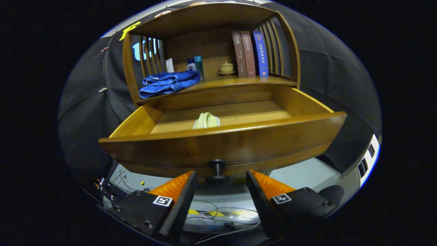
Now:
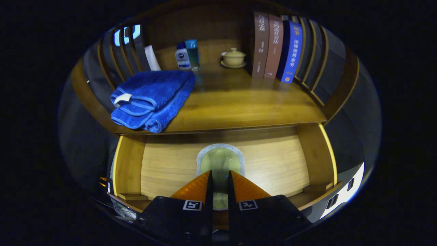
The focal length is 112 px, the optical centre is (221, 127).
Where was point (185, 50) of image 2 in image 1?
[193, 63]
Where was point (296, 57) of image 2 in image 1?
[264, 56]
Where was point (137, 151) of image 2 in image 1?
[147, 124]
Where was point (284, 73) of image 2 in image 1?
[260, 69]
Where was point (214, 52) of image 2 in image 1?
[214, 67]
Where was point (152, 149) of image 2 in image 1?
[160, 126]
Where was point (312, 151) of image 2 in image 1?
[298, 109]
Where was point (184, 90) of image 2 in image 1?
[194, 79]
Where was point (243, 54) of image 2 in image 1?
[232, 64]
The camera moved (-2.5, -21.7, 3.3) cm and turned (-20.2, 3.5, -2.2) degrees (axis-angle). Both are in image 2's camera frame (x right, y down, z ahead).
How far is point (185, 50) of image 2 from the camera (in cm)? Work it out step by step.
Match in image 1: (193, 63)
Lens distortion: too large to triangulate
Depth ~ 27.2 cm
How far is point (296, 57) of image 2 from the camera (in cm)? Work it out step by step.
Match in image 1: (264, 56)
Lens distortion: too large to triangulate
Depth ~ 18.8 cm
